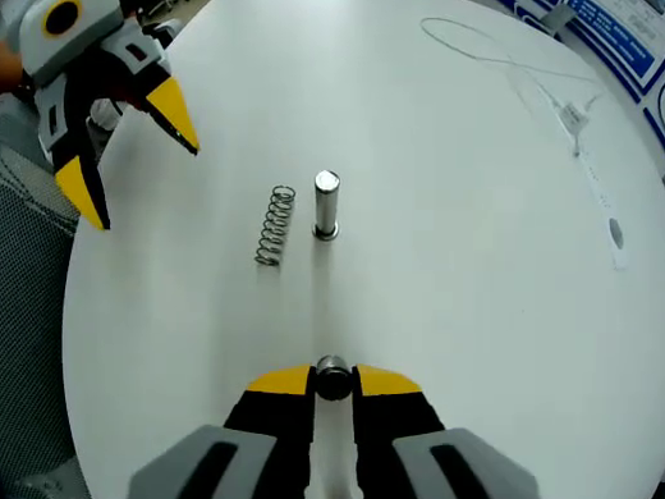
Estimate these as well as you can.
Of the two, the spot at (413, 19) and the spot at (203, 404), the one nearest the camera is the spot at (203, 404).
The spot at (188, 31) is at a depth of 0.284 m.
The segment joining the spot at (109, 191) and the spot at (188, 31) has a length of 0.320 m.
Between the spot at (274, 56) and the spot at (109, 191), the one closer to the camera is the spot at (109, 191).
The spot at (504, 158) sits 0.211 m from the camera.
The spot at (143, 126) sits 0.208 m from the camera.
